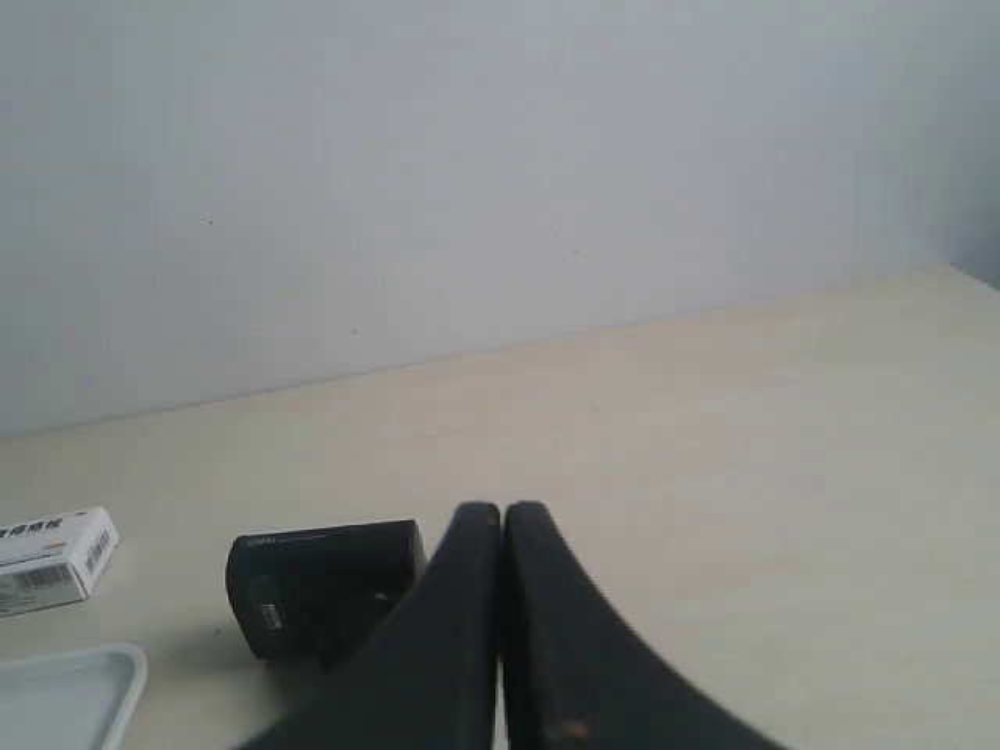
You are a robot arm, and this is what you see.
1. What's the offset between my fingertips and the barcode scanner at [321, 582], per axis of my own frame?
85 mm to the left, 165 mm down and 211 mm forward from the fingertips.
